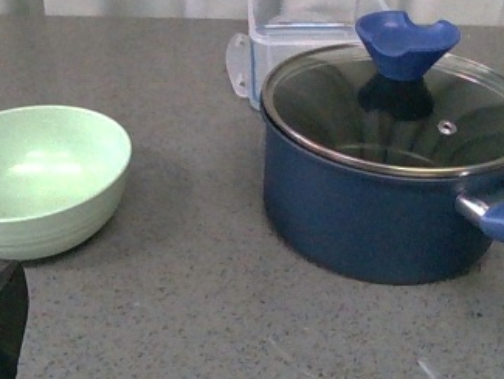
| the green bowl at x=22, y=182 camera distance | 450 mm |
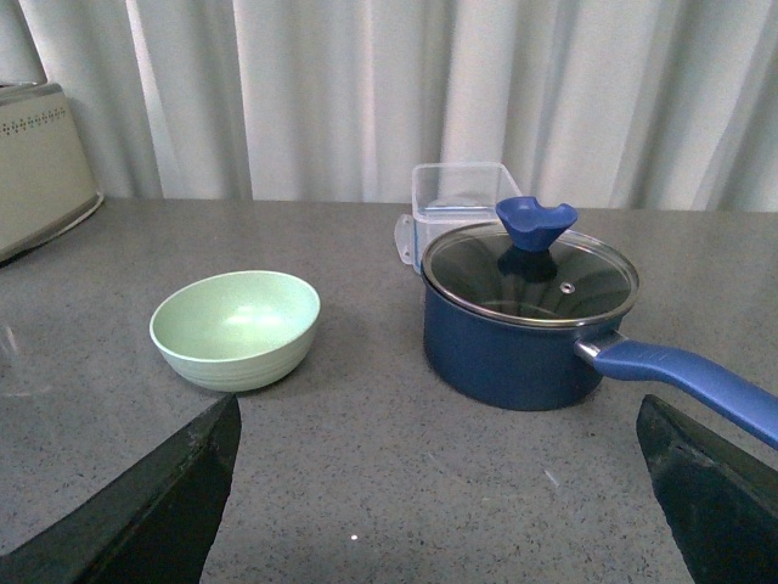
| the green bowl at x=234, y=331 camera distance | 450 mm |
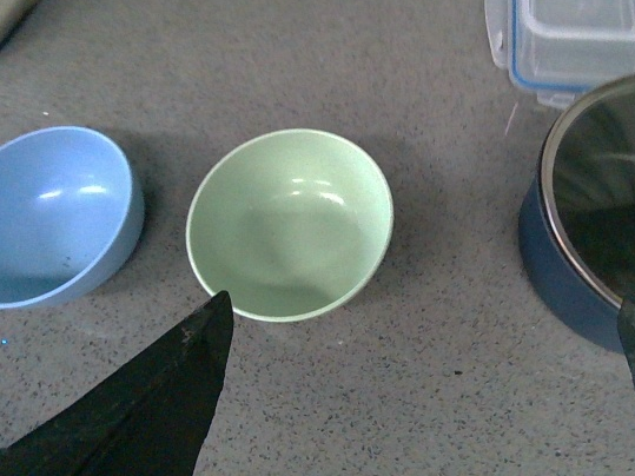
| the blue bowl at x=72, y=202 camera distance | 366 mm |
